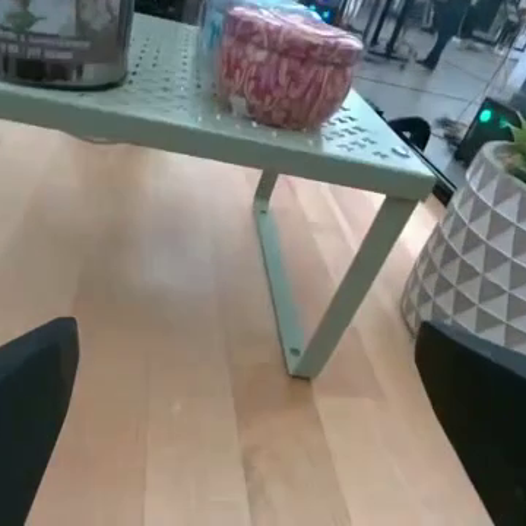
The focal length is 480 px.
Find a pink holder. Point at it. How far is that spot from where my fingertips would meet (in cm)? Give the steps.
Where the fingertips would meet: at (255, 344), depth ≈ 10.9 cm
Pink holder: at (290, 57), depth ≈ 18.6 cm
Forward = object depth − fingertip depth = 18.6 − 10.9 = 7.7 cm
Right of the fingertips ≈ 2.1 cm
Down from the fingertips ≈ -10.0 cm
Total distance = √(forward² + right² + down²) = √(7.7² + 2.1² + (-10.0)²) = 12.8 cm
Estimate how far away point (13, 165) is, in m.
0.403
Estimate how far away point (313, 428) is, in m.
0.249
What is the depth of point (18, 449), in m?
0.080
